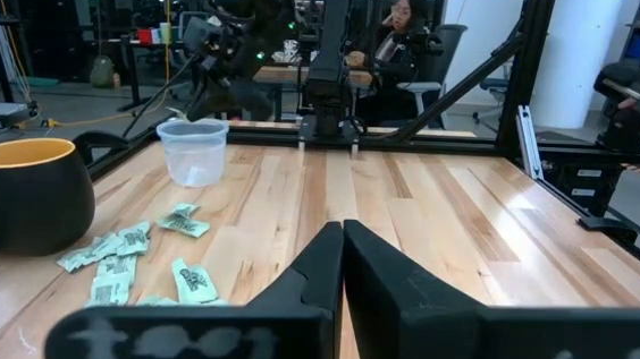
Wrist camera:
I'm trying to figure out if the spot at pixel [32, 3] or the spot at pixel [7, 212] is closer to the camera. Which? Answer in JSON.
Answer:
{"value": "spot at pixel [7, 212]"}
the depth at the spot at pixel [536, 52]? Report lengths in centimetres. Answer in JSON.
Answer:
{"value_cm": 71.1}
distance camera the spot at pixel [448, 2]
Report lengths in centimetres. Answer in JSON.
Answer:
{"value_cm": 431.1}
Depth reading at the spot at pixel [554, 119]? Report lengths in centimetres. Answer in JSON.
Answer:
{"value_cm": 437.1}
